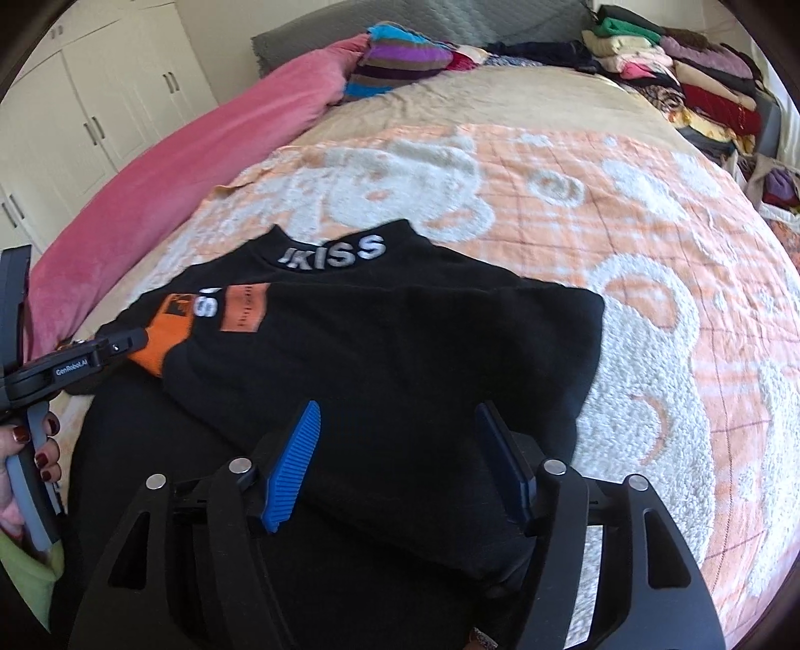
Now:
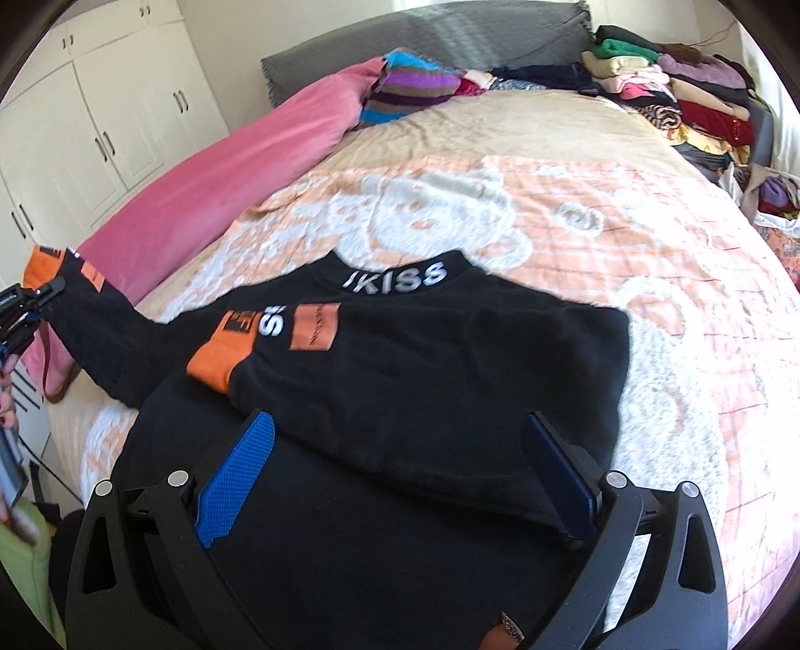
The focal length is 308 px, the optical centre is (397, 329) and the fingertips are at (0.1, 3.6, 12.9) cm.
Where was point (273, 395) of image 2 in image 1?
[201, 382]
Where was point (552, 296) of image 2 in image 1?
[511, 272]
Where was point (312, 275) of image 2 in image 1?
[251, 252]
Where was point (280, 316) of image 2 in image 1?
[214, 297]
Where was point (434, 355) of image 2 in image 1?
[356, 340]
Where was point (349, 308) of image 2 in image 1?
[277, 287]
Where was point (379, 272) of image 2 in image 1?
[316, 247]
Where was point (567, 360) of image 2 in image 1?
[509, 354]
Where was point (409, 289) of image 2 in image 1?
[341, 265]
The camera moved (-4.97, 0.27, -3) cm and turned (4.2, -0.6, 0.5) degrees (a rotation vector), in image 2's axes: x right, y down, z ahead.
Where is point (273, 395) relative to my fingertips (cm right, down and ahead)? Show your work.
Same point in image 1: (201, 382)
Lens distortion: too large to triangulate
Estimated depth ≈ 21.9 cm
Right of the camera ≈ -9.5 cm
Down from the camera ≈ 5.1 cm
Offset = (right, down, depth) - fingertips = (-9.5, 5.1, 21.9) - (0.1, 3.6, 12.9) = (-9.6, 1.5, 9.0) cm
Between the fingers? no
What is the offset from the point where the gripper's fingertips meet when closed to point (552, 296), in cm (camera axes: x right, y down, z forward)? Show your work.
Same point in image 1: (511, 272)
Lens distortion: too large to triangulate
Estimated depth ≈ 21.6 cm
Right of the camera ≈ 12.0 cm
Down from the camera ≈ -2.6 cm
Offset = (right, down, depth) - fingertips = (12.0, -2.6, 21.6) - (0.1, 3.6, 12.9) = (11.9, -6.2, 8.7) cm
Between the fingers? no
